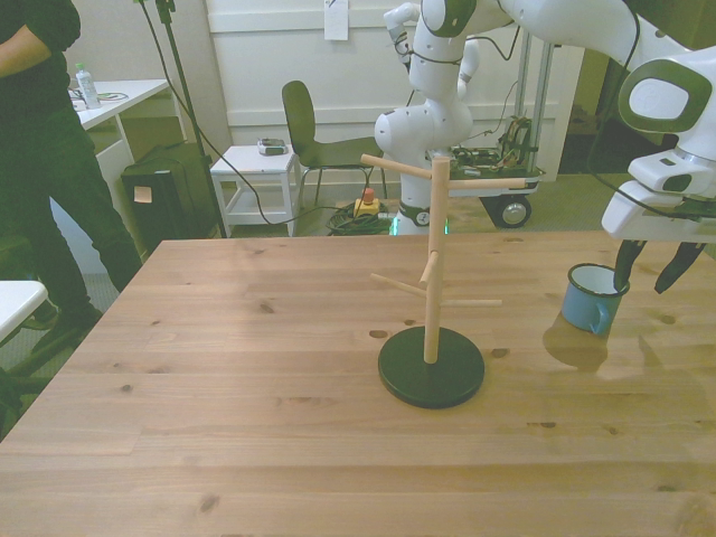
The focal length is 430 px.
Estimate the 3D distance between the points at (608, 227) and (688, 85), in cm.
19.0
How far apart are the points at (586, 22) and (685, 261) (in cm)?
38.5
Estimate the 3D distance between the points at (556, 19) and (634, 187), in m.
0.280
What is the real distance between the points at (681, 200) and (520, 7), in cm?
37.0
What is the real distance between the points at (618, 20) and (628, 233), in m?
0.329
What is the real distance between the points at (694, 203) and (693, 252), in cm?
10.3
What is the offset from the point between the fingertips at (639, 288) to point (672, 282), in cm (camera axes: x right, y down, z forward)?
4.0, -0.9, -1.7
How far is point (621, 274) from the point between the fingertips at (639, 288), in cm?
6.0
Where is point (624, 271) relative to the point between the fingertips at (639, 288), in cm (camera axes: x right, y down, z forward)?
-4.4, -2.7, -3.4
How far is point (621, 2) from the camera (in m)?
0.643
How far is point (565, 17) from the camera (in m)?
0.639
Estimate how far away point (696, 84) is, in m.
0.513
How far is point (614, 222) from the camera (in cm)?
59.3
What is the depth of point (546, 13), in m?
0.641
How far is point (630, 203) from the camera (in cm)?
57.1
